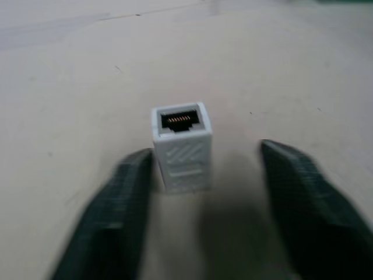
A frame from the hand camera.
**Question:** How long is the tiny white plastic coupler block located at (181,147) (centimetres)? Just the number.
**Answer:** 3.7

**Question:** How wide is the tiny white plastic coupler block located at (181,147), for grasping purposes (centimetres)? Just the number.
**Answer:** 2.2

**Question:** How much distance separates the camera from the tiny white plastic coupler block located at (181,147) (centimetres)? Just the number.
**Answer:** 8.6

